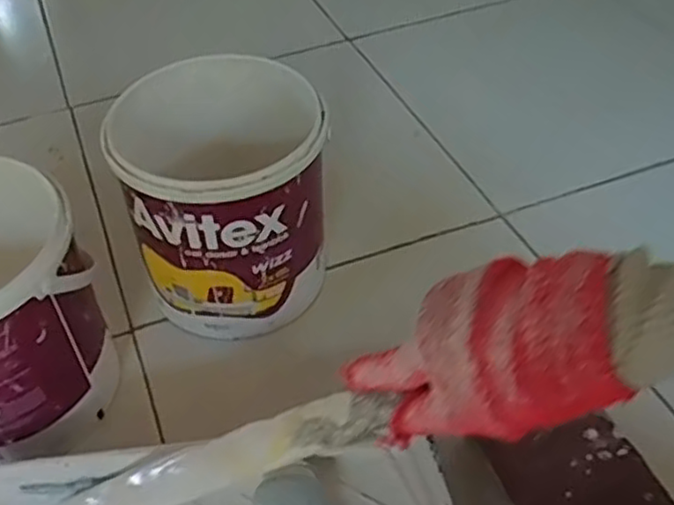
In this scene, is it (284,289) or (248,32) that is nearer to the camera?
(284,289)

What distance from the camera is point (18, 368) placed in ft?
1.568

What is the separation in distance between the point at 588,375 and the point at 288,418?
18.1 cm

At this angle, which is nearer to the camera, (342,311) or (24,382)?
(24,382)

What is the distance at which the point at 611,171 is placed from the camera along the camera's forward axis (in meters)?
1.551

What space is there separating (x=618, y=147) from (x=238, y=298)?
113.4 centimetres

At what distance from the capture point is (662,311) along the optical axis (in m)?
0.308

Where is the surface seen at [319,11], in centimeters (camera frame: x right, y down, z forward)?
(-2.6, -35.2, 103.1)

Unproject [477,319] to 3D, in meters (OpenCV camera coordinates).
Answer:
(0.066, 0.032, 0.337)

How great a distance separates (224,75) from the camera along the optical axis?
0.624 m

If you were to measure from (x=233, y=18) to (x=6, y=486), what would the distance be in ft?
2.601

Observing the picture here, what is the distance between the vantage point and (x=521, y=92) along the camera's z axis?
1462mm

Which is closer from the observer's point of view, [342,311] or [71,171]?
[342,311]

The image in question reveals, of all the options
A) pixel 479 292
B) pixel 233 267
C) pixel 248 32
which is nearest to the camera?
pixel 479 292

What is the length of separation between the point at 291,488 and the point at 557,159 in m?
1.284

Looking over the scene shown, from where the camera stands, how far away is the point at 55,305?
0.487 metres

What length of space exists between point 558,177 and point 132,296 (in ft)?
3.892

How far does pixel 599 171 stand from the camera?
1.567 m

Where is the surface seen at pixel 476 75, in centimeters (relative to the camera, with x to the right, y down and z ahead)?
(27.8, -35.7, 144.6)

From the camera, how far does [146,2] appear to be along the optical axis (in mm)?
1252

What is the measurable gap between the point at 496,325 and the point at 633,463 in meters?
0.257

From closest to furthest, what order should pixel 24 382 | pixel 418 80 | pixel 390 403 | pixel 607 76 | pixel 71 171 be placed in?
pixel 390 403, pixel 24 382, pixel 71 171, pixel 607 76, pixel 418 80

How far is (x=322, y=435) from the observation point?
40.6 cm
